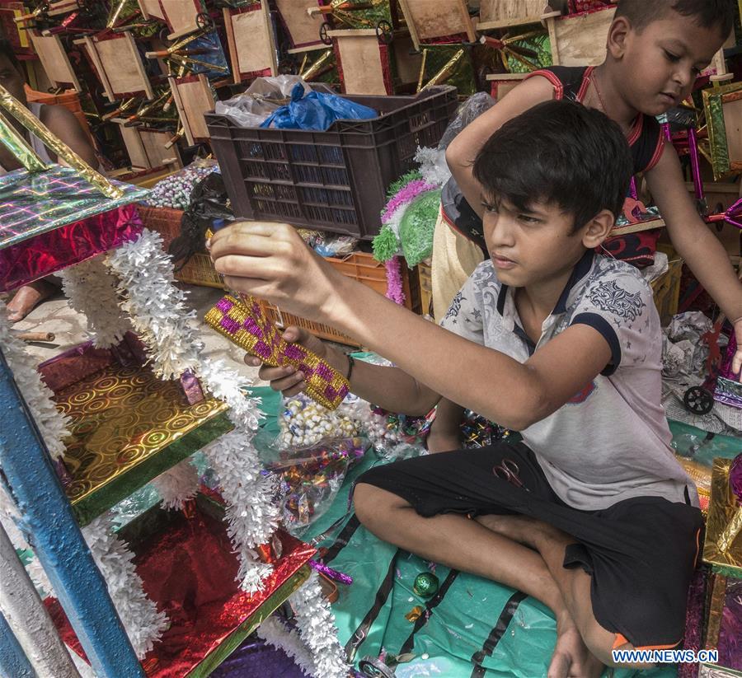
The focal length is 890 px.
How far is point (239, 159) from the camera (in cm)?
211.8
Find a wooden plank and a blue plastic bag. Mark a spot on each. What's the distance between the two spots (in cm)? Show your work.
Wooden plank: at (232, 46), depth ≈ 258.1 cm
Blue plastic bag: at (316, 111), depth ≈ 195.1 cm
Offset in the image plane ≈ 44.8 cm
Depth offset = 258.1 − 195.1 = 63.0 cm
Straight-line distance = √(offset in the image plane² + depth offset²) = √(44.8² + 63.0²) = 77.3 cm
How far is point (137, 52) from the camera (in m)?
2.863
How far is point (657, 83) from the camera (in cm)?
132.3
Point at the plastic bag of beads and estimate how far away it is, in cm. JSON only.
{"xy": [311, 477], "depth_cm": 158.9}
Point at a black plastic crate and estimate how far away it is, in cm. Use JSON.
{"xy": [330, 162], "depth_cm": 195.5}
